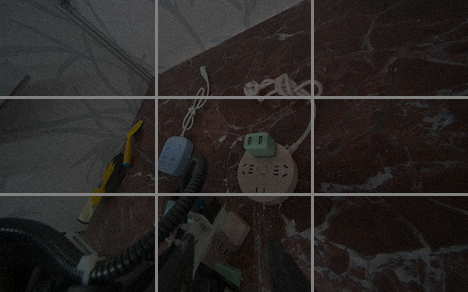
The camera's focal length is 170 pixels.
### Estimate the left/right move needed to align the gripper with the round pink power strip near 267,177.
6.8 centimetres right

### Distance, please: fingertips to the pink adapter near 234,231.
19.4 centimetres

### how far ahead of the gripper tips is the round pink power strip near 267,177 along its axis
16.0 centimetres

